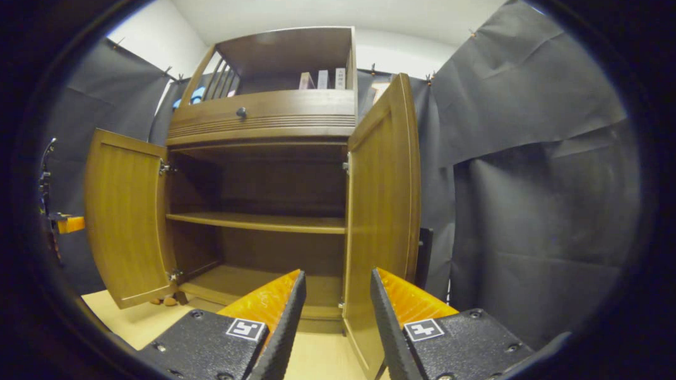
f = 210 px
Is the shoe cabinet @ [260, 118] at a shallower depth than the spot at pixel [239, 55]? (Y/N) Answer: Y
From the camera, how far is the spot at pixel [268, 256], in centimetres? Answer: ~74.8 cm
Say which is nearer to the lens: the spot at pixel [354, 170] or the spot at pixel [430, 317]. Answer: The spot at pixel [430, 317]
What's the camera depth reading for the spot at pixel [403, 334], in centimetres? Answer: ~6.3 cm
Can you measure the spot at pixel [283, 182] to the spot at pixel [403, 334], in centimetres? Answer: ~74.4 cm
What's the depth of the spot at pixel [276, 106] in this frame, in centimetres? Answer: ~45.9 cm
